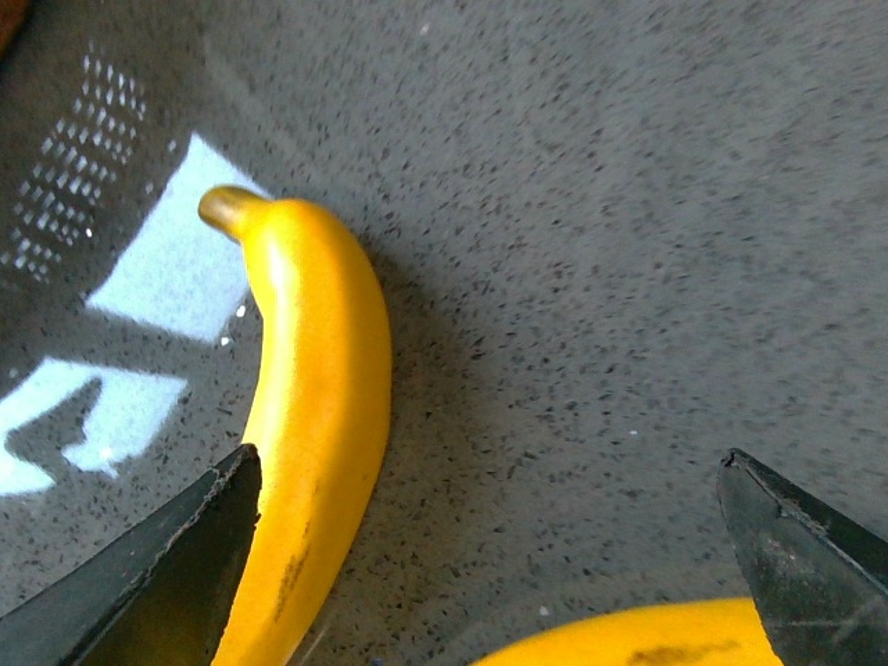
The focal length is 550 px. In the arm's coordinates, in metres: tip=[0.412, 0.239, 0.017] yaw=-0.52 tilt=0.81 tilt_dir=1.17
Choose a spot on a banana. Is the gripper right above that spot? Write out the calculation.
Banana: pixel (322, 401)
Spot straight below the gripper: (496, 477)
Gap right in the image ≈ -0.044 m
Gap up in the image ≈ 0.018 m
Image right, in the arm's axes = (cos(yaw), sin(yaw)) = (cos(-0.52), sin(-0.52)) = (0.868, -0.497)
Image up, in the arm's axes = (-sin(yaw), cos(yaw)) = (0.497, 0.868)
Move = gap right × image right + gap up × image up = -0.044 × (0.868, -0.497) + 0.018 × (0.497, 0.868) = (-0.029, 0.037) m
New position = tip + move = (0.412, 0.239) + (-0.029, 0.037) = (0.383, 0.276) m
Length of the move = √((-0.029)² + 0.037²) = 0.047 m
Lined up (within 0.02 m)? 0.047 ≥ 0.02, so no
